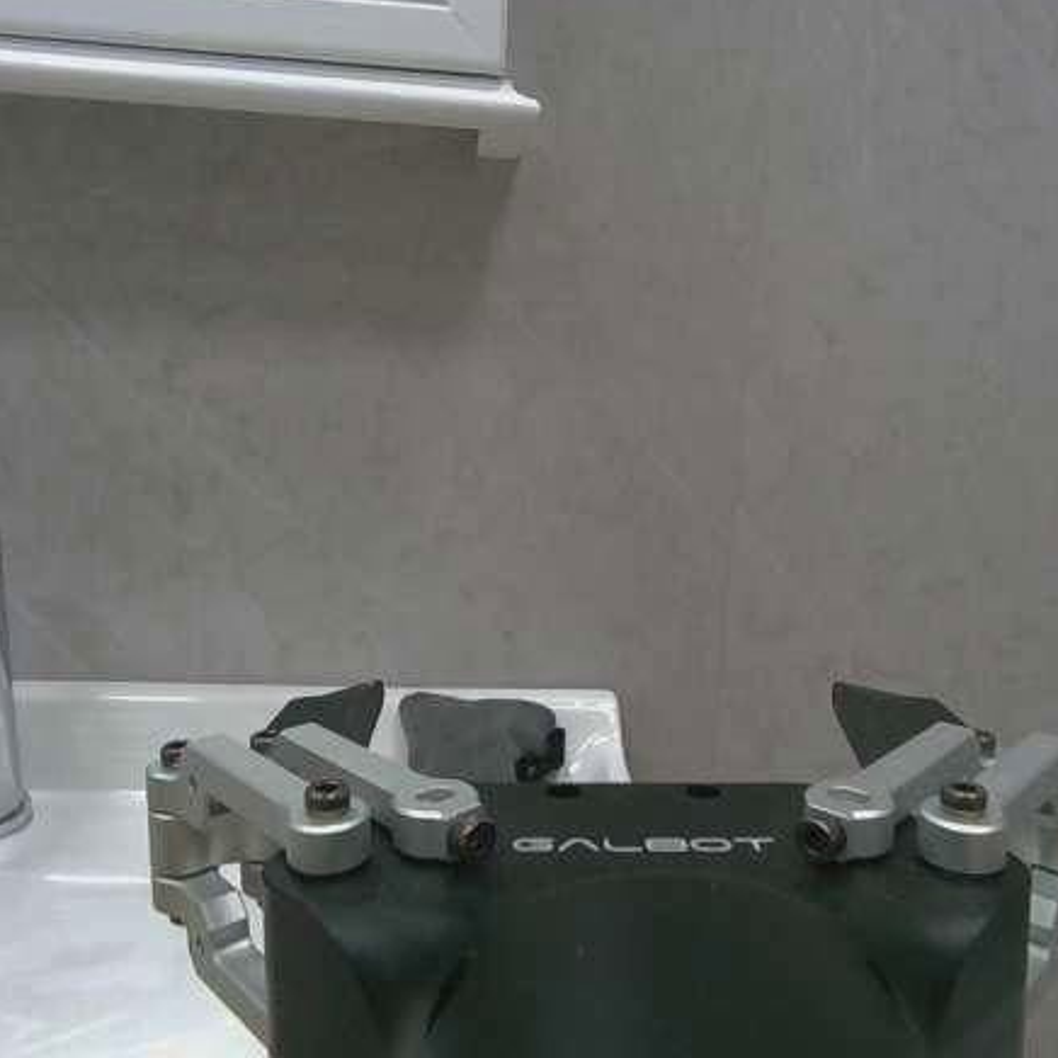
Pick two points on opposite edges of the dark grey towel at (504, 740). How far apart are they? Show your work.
Real size ≈ 10.2 cm
Edge pixels: (406, 734), (563, 745)
Size in the image = √((563 − 406)² + (745 − 734)²) = 157 px
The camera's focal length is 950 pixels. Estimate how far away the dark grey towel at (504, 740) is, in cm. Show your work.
Depth = focal length × real size ÷ size in the image = 950 × 10.2 ÷ 157 = 61.7 cm
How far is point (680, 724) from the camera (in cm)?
69.4
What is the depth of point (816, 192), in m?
0.634
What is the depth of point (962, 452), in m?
0.678
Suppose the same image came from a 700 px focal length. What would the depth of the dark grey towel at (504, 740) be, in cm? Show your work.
Depth = focal length × real size ÷ size in the image = 700 × 10.2 ÷ 157 = 45.5 cm
